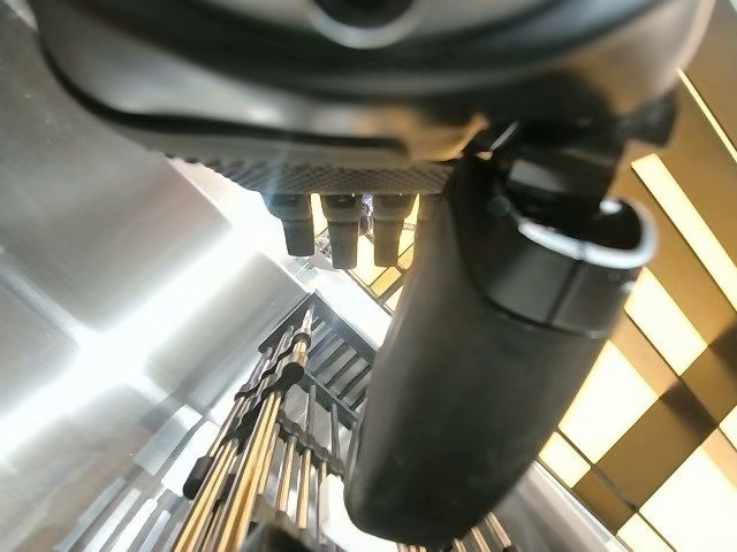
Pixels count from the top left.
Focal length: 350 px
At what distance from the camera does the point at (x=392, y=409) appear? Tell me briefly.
Looks like 6.6 centimeters.
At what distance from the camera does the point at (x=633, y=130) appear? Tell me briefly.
Looks like 5.0 centimeters.
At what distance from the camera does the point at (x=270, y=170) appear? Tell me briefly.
Looks like 7.5 centimeters.
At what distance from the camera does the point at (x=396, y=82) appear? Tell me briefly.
Looks like 4.3 centimeters.
